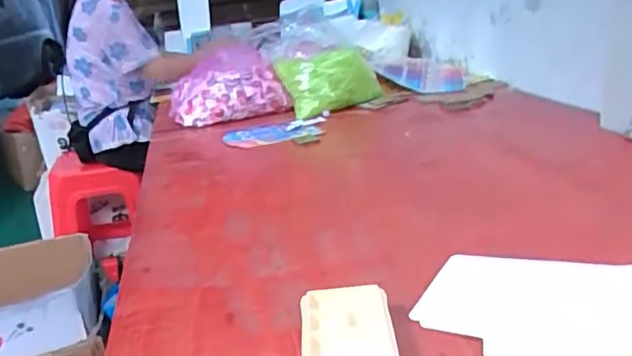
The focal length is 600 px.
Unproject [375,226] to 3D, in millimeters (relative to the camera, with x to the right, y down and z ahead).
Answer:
(77, 62, 773)

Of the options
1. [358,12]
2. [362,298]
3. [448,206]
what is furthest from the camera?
[358,12]

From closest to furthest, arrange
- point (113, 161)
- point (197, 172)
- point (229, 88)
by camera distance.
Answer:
1. point (197, 172)
2. point (229, 88)
3. point (113, 161)

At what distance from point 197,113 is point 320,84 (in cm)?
32.7

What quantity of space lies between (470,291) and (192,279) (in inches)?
13.00

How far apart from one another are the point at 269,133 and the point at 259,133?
0.135ft

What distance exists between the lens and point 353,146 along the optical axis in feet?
3.912

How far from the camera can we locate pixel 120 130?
2003 mm

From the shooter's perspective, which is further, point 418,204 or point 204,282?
point 418,204

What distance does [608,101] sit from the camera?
44.46 inches

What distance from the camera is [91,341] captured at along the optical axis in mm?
1239

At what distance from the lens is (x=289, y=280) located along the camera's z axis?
0.674 meters

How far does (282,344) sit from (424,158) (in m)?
0.517

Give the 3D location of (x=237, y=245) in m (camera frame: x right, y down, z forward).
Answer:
(-0.108, 0.094, 0.824)

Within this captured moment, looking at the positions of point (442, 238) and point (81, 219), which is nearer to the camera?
point (442, 238)

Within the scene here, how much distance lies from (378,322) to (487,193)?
36.7 cm

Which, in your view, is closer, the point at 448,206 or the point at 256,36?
the point at 448,206

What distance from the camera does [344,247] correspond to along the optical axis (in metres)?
0.730

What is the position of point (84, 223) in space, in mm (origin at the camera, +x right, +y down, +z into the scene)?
(-958, 189, 2465)

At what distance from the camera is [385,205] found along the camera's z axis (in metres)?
0.828

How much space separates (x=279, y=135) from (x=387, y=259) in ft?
2.248

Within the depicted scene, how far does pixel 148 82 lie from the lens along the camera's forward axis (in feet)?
6.219

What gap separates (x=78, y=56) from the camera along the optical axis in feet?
6.325
